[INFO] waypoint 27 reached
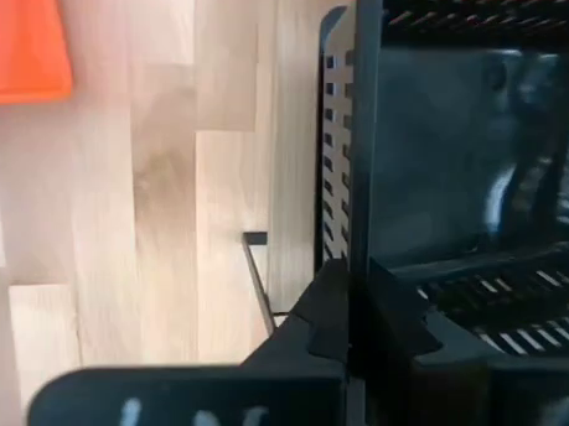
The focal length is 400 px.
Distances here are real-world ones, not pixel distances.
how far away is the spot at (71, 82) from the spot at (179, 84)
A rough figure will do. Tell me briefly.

About 7 cm apart.

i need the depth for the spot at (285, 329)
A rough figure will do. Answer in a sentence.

It's roughly 7 cm from the lens.

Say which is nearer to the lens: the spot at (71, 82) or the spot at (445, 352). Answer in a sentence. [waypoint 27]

The spot at (445, 352) is closer.

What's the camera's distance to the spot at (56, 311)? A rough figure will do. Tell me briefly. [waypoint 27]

Depth: 33 cm.

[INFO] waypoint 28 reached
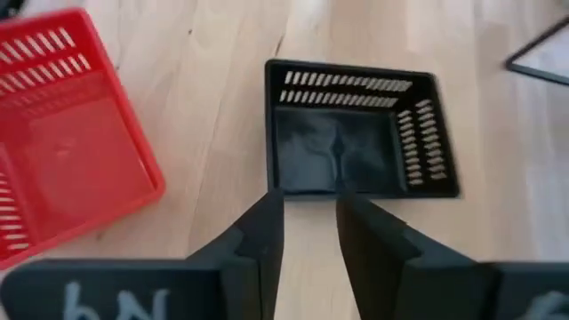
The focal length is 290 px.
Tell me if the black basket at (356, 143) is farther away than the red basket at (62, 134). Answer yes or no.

Yes

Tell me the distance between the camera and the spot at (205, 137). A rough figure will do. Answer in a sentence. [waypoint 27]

I'd say 32 cm.

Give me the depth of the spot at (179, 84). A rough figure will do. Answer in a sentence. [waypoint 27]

It's about 30 cm away.

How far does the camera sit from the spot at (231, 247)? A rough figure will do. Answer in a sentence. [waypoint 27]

The depth is 34 cm.

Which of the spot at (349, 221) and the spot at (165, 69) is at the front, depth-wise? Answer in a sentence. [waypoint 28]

The spot at (349, 221) sits closer.

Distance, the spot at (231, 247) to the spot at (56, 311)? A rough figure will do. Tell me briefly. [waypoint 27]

Looks like 15 cm.

